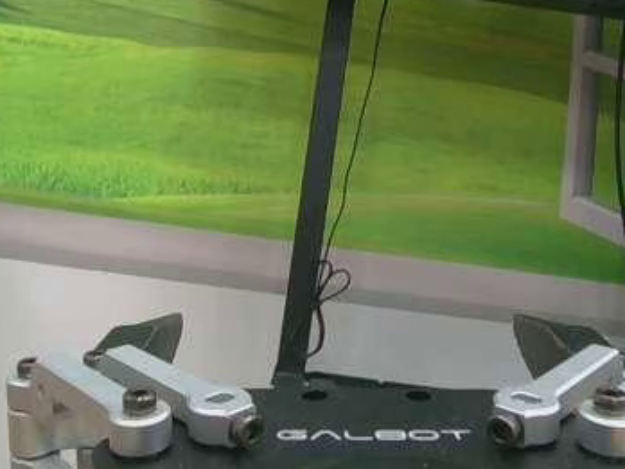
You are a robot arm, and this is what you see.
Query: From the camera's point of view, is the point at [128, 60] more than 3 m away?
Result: no
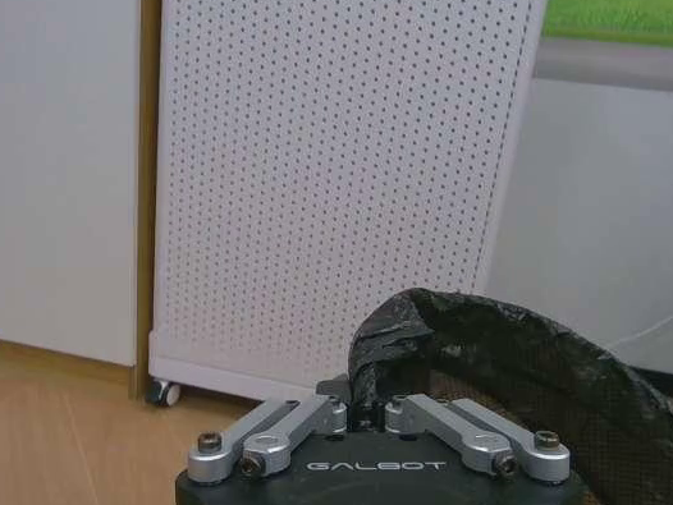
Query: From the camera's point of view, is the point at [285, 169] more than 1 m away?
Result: no
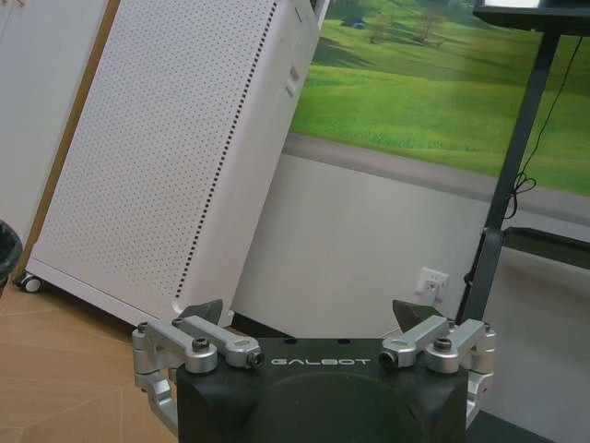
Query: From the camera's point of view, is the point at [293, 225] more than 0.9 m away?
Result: yes
